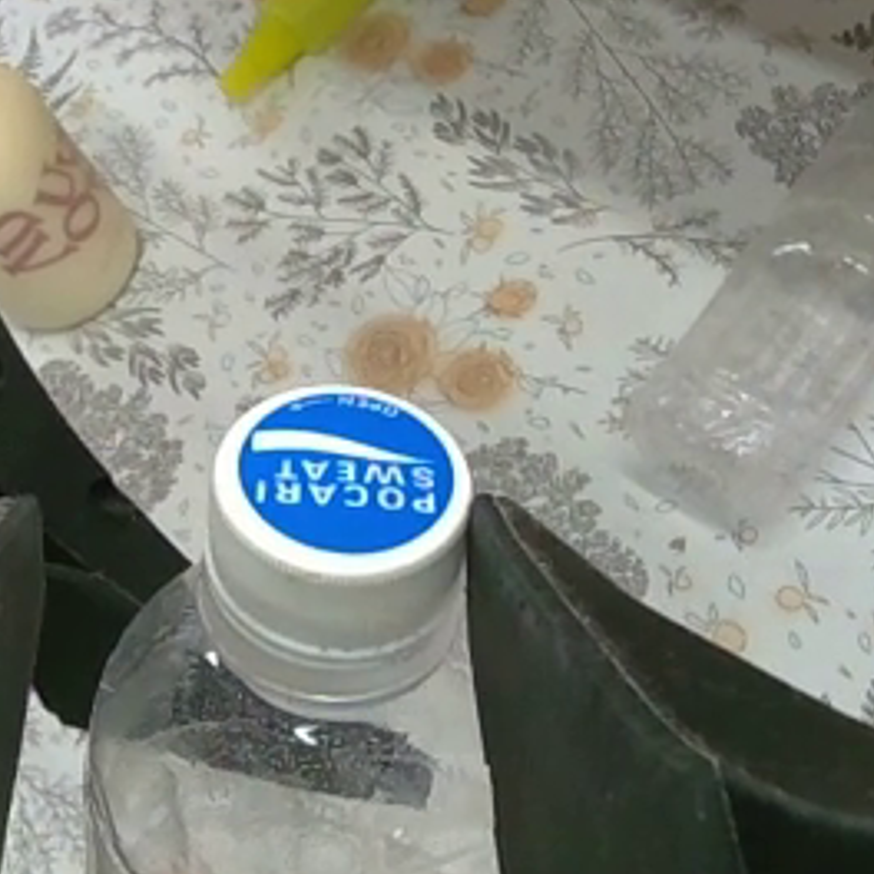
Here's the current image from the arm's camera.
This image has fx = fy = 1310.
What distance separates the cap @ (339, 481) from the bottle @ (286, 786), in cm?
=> 4.3
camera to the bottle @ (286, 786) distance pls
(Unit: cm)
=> 16.1
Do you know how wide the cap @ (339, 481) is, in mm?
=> 27
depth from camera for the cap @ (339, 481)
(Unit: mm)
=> 143
